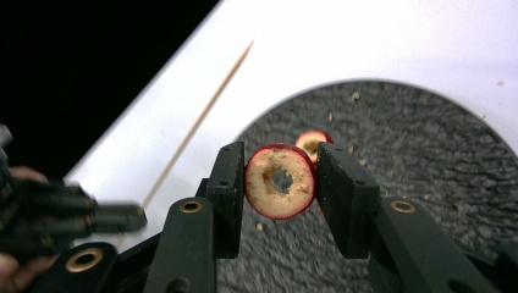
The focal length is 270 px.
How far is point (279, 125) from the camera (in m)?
0.235
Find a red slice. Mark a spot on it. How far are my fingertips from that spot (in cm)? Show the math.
Where the fingertips would meet: pixel (279, 161), depth ≈ 11.2 cm
Red slice: pixel (279, 156), depth ≈ 8.4 cm
Ahead = object depth - fingertip depth = 8.4 - 11.2 = -2.8 cm
Right of the fingertips ≈ -0.2 cm
Down from the fingertips ≈ -0.3 cm
Straight-line distance = √(ahead² + right² + down²) = √((-2.8)² + (-0.2)² + (-0.3)²) = 2.8 cm
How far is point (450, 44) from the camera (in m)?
0.209
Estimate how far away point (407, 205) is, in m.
0.068
